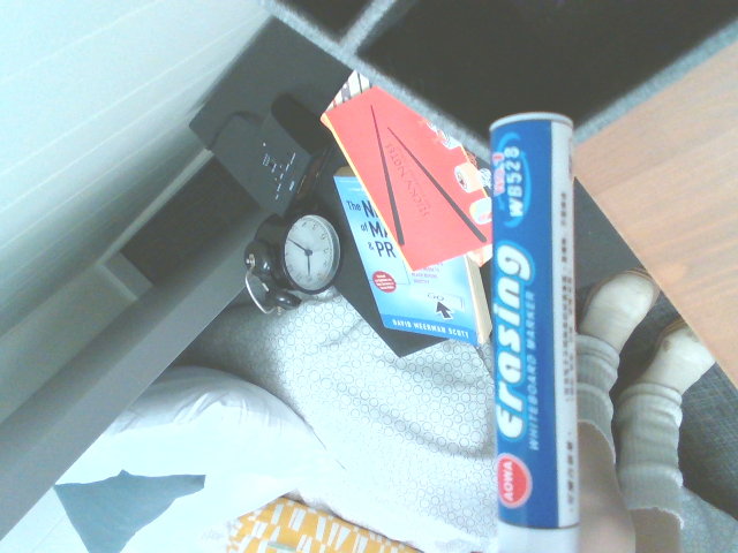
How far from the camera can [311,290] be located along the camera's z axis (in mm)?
774

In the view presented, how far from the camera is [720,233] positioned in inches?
11.30

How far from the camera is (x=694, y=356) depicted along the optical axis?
45.43 inches

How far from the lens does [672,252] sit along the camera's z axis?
0.990ft

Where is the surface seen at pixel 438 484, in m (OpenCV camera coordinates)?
(0.099, 0.312, 1.020)

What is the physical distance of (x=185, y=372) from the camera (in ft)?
3.264

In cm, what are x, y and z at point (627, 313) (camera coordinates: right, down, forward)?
(42.1, 7.2, 115.0)

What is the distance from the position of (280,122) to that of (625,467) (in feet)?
2.570

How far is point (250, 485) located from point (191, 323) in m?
0.638

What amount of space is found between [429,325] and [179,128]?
0.392 meters

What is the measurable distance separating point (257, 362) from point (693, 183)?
81.5 cm

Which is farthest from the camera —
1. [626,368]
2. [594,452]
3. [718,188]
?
[626,368]

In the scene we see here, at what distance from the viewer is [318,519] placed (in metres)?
1.605

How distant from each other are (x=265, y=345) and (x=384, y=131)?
1.541ft

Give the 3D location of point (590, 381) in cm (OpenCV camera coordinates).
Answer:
(34.1, 17.3, 108.7)

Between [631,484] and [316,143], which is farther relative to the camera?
[631,484]

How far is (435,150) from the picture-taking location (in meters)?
0.619

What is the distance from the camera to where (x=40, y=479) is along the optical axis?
2.123ft

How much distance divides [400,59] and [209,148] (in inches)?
25.73

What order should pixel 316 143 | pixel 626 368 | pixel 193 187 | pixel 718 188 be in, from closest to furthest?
pixel 718 188
pixel 316 143
pixel 626 368
pixel 193 187

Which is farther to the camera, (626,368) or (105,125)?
(626,368)

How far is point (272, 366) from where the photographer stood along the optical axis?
100.4 cm

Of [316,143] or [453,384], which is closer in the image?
[316,143]
